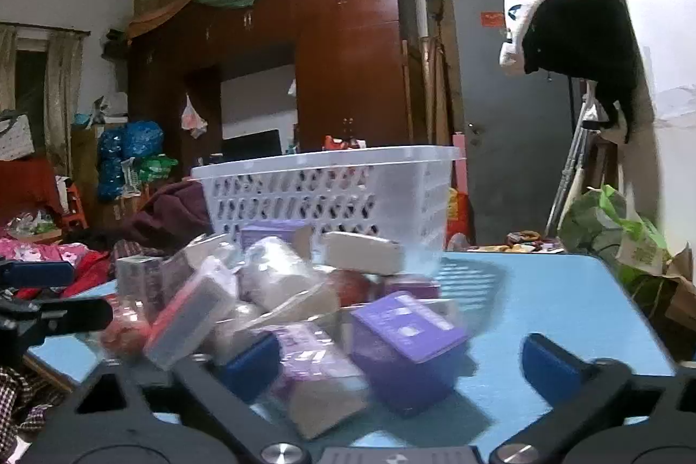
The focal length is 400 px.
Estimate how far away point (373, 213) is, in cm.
34.4
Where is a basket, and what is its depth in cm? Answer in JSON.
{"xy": [387, 191], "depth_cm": 33.5}
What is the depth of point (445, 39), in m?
2.69
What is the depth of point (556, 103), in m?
2.51
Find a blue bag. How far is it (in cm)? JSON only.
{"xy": [142, 138], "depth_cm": 269.7}
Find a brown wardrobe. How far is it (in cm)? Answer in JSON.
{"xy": [343, 19], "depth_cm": 238.3}
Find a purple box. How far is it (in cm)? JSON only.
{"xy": [408, 351], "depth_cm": 17.3}
